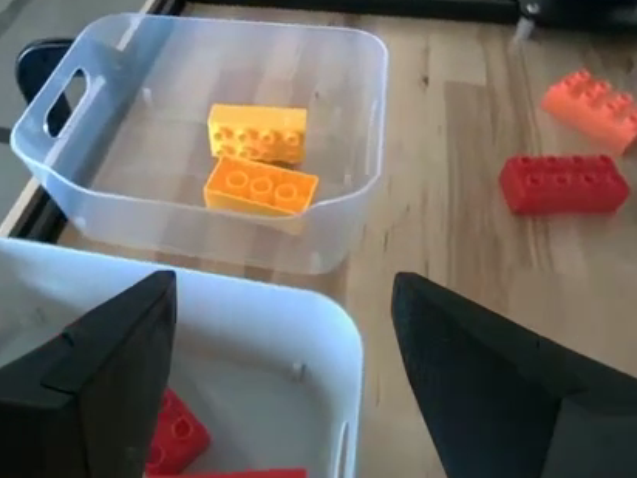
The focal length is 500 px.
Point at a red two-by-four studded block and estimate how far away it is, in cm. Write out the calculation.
Pixel: (551, 183)
Edges: (563, 157), (565, 212)
Apparent size = sqrt((565 - 563)^2 + (212 - 157)^2) = 55 px
Physical size ≈ 3.4 cm
Depth = focal length * physical size / apparent size = 500 * 3.4 / 55 = 30.9 cm
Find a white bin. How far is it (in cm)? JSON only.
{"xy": [266, 378], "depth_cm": 25.0}
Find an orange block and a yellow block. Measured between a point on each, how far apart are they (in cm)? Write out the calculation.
Orange block: at (600, 110), depth ≈ 33.5 cm
Yellow block: at (255, 133), depth ≈ 32.5 cm
Offset in the image plane ≈ 23.4 cm
Depth offset = 33.5 - 32.5 = 1.0 cm
Total distance = sqrt(offset in the image plane^2 + depth offset^2) = sqrt(23.4^2 + 1.0^2) = 23.4 cm
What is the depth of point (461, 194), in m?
0.32
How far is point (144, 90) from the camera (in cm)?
38.4
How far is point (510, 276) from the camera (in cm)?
28.3
